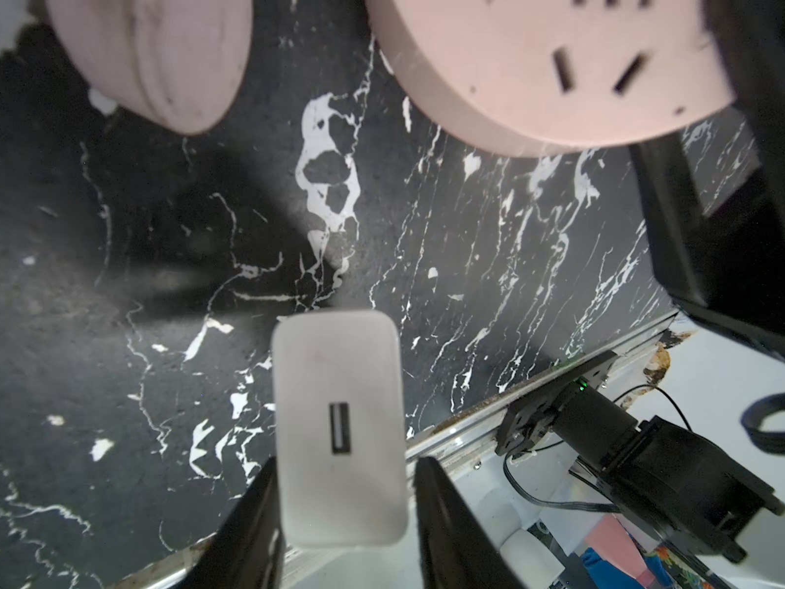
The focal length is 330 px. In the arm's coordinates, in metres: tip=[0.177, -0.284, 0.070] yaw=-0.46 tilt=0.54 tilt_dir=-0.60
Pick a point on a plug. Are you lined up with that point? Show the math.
Plug: pixel (338, 409)
Spot straight below the gripper: (355, 474)
Error right in the image ≈ -0.003 m
Error up in the image ≈ 0.027 m
Image right, in the arm's axes = (cos(yaw), sin(yaw)) = (cos(-0.46), sin(-0.46)) = (0.896, -0.444)
Image up, in the arm's axes = (-sin(yaw), cos(yaw)) = (0.444, 0.896)
Move = error right × image right + error up × image up = -0.003 × (0.896, -0.444) + 0.027 × (0.444, 0.896) = (0.009, 0.026) m
New position = tip + move = (0.177, -0.284) + (0.009, 0.026) = (0.186, -0.258) m
Distance to move = √(0.009² + 0.026²) = 0.028 m
Lined up (within 0.02 m)? 0.028 ≥ 0.02, so no
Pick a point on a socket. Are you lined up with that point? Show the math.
Socket: pixel (553, 76)
Spot straight below the gripper: (355, 474)
Error right in the image ≈ 0.042 m
Error up in the image ≈ 0.092 m
Image right, in the arm's axes = (cos(yaw), sin(yaw)) = (cos(-0.46), sin(-0.46)) = (0.896, -0.444)
Image up, in the arm's axes = (-sin(yaw), cos(yaw)) = (0.444, 0.896)
Move = error right × image right + error up × image up = 0.042 × (0.896, -0.444) + 0.092 × (0.444, 0.896) = (0.078, 0.064) m
New position = tip + move = (0.177, -0.284) + (0.078, 0.064) = (0.255, -0.220) m
Distance to move = √(0.078² + 0.064²) = 0.101 m
Lined up (within 0.02 m)? 0.101 ≥ 0.02, so no
